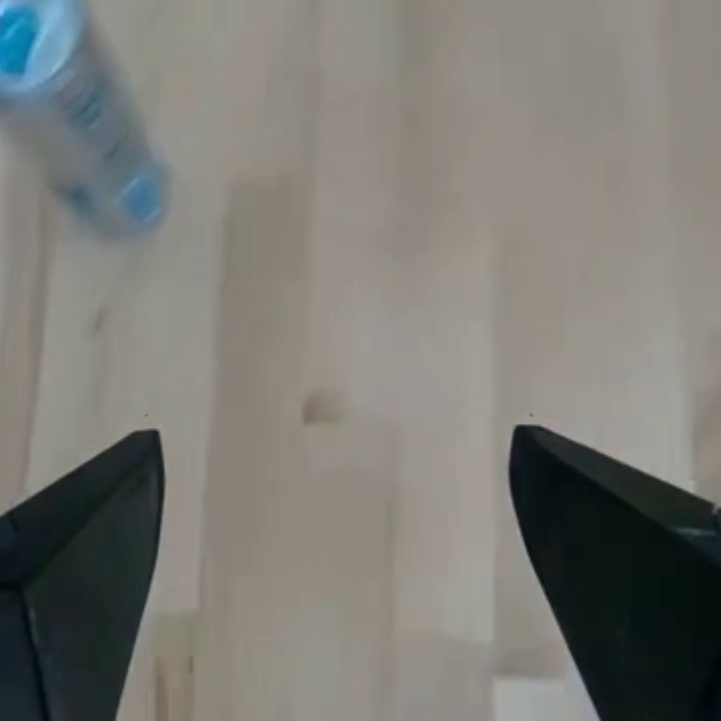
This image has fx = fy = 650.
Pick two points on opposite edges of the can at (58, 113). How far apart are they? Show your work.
Actual span ≈ 4.8 cm
Edges: (10, 137), (120, 83)
Span in pixels = √((120 - 10)² + (137 - 83)²) = 123 px
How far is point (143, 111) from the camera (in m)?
0.368
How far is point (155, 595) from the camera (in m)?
0.319
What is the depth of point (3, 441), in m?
0.340
